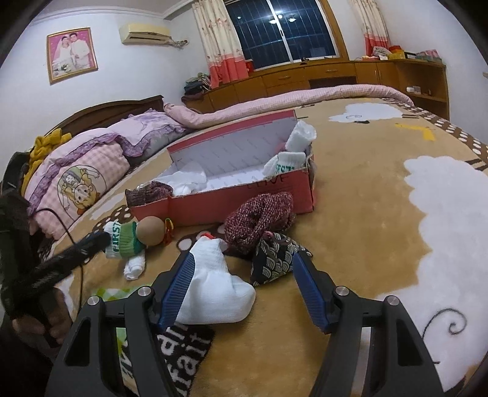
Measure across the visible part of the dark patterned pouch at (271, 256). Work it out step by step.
Real size: about 4.2 cm
Edge pixels: (251, 272), (294, 240)
Size in the image = sqrt((294 - 251)^2 + (272 - 240)^2) = 54 px
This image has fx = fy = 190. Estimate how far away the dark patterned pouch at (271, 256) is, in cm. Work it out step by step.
Depth = focal length * real size / size in the image = 190 * 4.2 / 54 = 14.8 cm
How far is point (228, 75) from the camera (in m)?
2.017
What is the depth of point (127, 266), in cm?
20.2
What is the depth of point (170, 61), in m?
1.970
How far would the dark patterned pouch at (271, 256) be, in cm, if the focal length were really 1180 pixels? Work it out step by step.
Depth = focal length * real size / size in the image = 1180 * 4.2 / 54 = 91.8 cm
